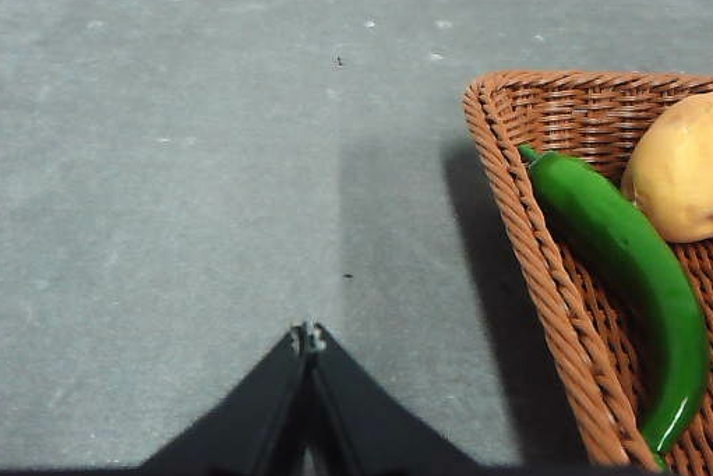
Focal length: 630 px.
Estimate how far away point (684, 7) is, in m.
0.597
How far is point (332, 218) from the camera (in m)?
0.338
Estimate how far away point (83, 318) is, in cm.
27.8
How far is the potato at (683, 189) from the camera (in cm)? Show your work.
Real size ≈ 6.7 cm
Opposite edges: (683, 99), (683, 242)
Apparent size = 242 - 99 = 143 px
Depth = focal length × real size / apparent size = 630 × 6.7 / 143 = 29.5 cm
